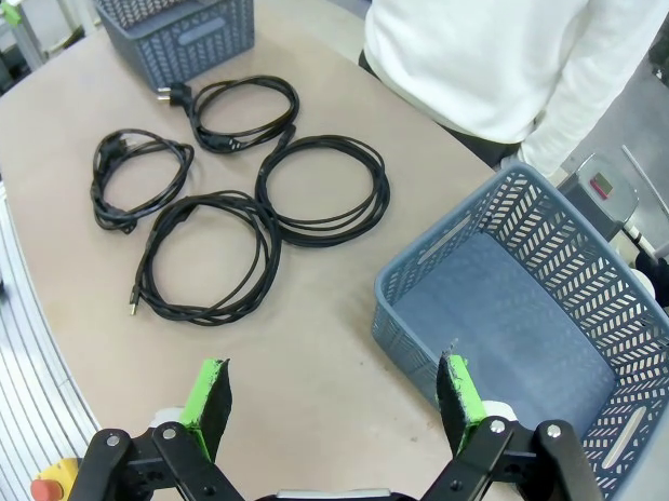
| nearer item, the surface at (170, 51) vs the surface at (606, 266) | the surface at (606, 266) |
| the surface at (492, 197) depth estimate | 15.3 inches |
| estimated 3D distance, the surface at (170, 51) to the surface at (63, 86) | 11.5 inches |
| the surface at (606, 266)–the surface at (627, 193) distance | 44.6 inches |
